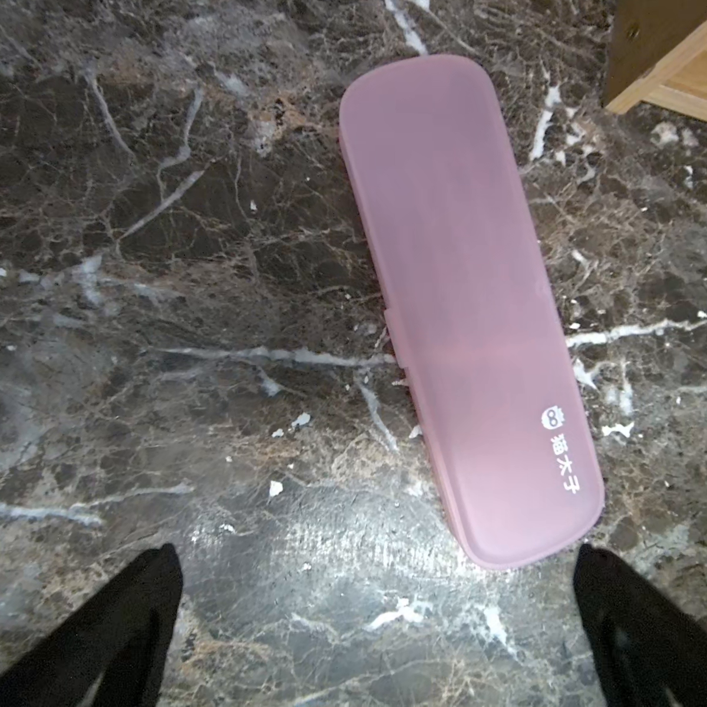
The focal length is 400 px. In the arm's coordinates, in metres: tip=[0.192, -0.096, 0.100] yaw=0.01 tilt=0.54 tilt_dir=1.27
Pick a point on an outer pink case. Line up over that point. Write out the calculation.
Outer pink case: at (475, 330)
Going straight down, the gripper lands at: (350, 468)
Error right in the picture ~ 0.054 m
Error up in the picture ~ 0.058 m
Picture right, in the arm's axes = (cos(yaw), sin(yaw)) = (cos(0.01), sin(0.01)) = (1.000, 0.010)
Picture up, in the arm's axes = (-sin(yaw), cos(yaw)) = (-0.010, 1.000)
Move = error right * picture right + error up * picture up = 0.054 * (1.000, 0.010) + 0.058 * (-0.010, 1.000) = (0.053, 0.059) m
Goal = tip + move = (0.192, -0.096) + (0.053, 0.059) = (0.245, -0.037) m
Length of the move = sqrt(0.053**2 + 0.059**2) = 0.079 m
Already lined up (within 0.02 m)? 0.079 >= 0.02, so no
